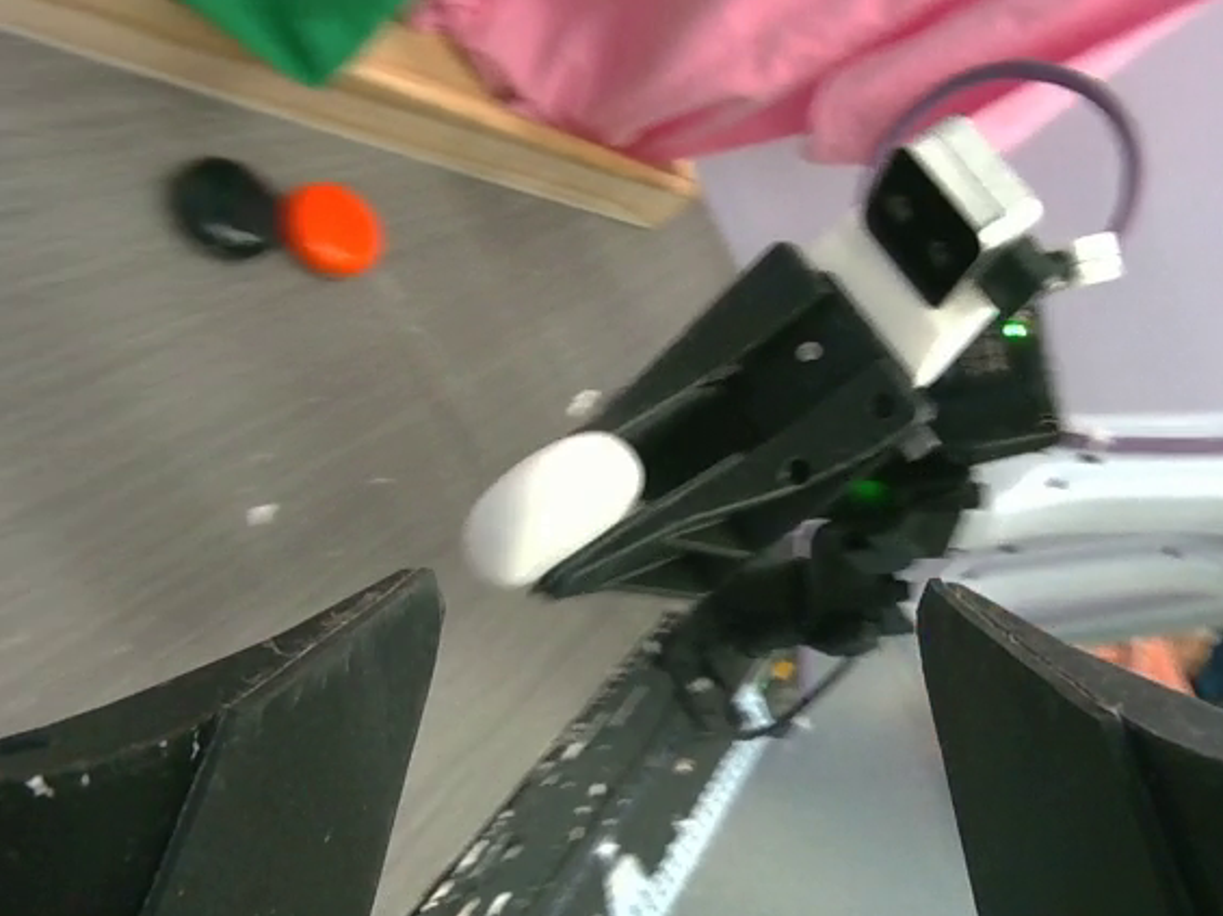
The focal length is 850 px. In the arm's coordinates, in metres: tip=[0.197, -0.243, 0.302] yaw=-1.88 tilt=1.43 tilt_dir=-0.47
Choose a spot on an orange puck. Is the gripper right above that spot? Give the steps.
Orange puck: at (334, 234)
Spot straight below the gripper: (111, 761)
Offset right in the picture ≈ 0.018 m
Offset up in the picture ≈ 0.260 m
Picture right, in the arm's axes = (cos(yaw), sin(yaw)) = (cos(-1.88), sin(-1.88)) = (-0.304, -0.953)
Picture up, in the arm's axes = (-sin(yaw), cos(yaw)) = (0.953, -0.304)
Move = offset right × picture right + offset up × picture up = 0.018 × (-0.304, -0.953) + 0.260 × (0.953, -0.304) = (0.242, -0.096) m
Target = tip + move = (0.197, -0.243) + (0.242, -0.096) = (0.439, -0.339) m
Distance to move = √(0.242² + (-0.096)²) = 0.260 m
Lined up (within 0.02 m)? 0.260 ≥ 0.02, so no
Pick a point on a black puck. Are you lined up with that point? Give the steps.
Black puck: at (224, 206)
Spot straight below the gripper: (111, 761)
Offset right in the picture ≈ -0.033 m, ignoring height (the point only appears right of the landing spot because of the viewpoint)
Offset up in the picture ≈ 0.240 m
Picture right, in the arm's axes = (cos(yaw), sin(yaw)) = (cos(-1.88), sin(-1.88)) = (-0.304, -0.953)
Picture up, in the arm's axes = (-sin(yaw), cos(yaw)) = (0.953, -0.304)
Move = offset right × picture right + offset up × picture up = -0.033 × (-0.304, -0.953) + 0.240 × (0.953, -0.304) = (0.239, -0.042) m
Target = tip + move = (0.197, -0.243) + (0.239, -0.042) = (0.436, -0.285) m
Distance to move = √(0.239² + (-0.042)²) = 0.243 m
Lined up (within 0.02 m)? 0.243 ≥ 0.02, so no
